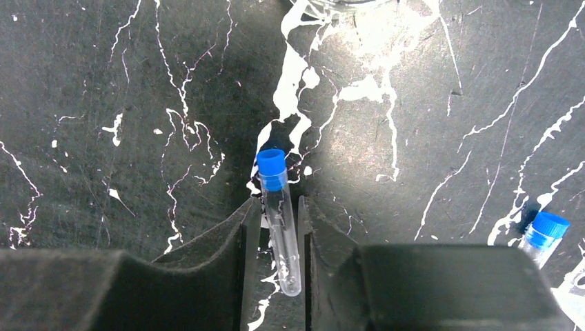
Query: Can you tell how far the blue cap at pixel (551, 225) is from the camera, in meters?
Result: Roughly 0.147 meters.
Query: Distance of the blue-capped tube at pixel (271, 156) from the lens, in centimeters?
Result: Somewhere near 13.9 centimeters.
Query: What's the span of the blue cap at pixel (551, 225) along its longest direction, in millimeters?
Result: close to 18 millimeters
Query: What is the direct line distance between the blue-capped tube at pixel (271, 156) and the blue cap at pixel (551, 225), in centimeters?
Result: Estimated: 14.3 centimeters.
